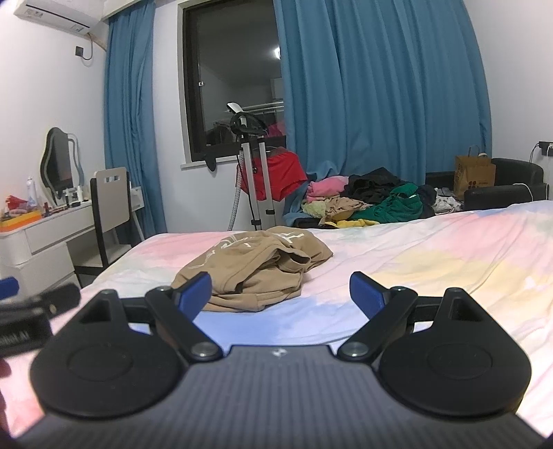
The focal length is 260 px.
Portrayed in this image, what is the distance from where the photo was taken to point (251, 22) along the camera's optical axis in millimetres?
1639

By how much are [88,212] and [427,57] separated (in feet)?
8.208

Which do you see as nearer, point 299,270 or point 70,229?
point 299,270

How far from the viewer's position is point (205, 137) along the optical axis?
6.385 feet

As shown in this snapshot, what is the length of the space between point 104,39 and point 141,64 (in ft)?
2.037

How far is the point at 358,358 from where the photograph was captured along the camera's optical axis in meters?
0.055

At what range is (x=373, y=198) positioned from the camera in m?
1.365

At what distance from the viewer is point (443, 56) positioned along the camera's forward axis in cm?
136.7

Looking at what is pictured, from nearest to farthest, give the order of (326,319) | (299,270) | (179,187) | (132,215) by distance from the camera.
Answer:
(326,319)
(299,270)
(132,215)
(179,187)

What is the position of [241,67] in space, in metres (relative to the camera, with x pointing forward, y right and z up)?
(1.772, -0.312, 1.164)

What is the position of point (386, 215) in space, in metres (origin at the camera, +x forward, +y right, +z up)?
(1.231, 0.540, -0.001)

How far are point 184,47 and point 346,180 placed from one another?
1.744 meters

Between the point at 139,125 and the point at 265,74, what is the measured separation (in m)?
1.085

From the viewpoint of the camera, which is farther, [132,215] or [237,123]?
[132,215]

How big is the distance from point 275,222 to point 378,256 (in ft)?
3.565

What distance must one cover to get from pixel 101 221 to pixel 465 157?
232.4cm

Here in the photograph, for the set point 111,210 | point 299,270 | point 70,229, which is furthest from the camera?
point 111,210

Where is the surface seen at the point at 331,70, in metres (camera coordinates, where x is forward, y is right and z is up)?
(1.520, 0.341, 0.981)

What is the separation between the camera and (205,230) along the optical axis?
197.6 cm

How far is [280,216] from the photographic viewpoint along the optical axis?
1638mm

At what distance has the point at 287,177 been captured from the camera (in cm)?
145.9

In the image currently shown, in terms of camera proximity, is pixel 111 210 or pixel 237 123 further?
pixel 111 210

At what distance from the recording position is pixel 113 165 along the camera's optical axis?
1822mm
